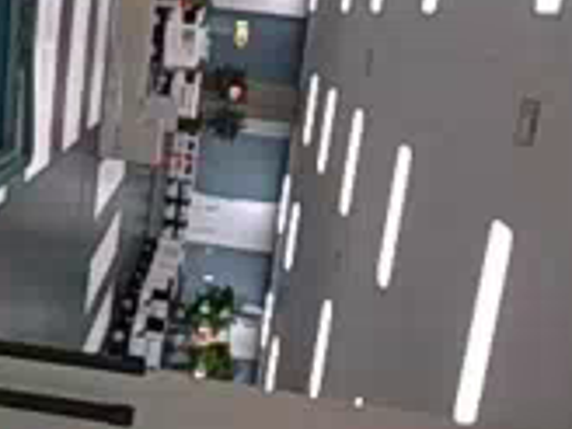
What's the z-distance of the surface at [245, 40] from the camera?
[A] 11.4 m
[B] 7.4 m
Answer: A
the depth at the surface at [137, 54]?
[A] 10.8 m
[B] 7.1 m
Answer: B
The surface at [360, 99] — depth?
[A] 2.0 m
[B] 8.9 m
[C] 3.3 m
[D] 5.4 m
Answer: B
